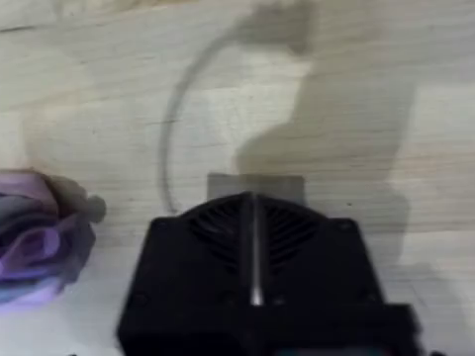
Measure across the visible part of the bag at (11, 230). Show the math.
True size ≈ 8.0 cm
Opposite edges: (11, 172), (11, 309)
Size in the image = 309 - 172 = 137 px
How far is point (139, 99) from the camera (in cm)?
20.5
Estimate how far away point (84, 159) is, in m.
0.219
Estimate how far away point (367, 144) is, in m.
0.195
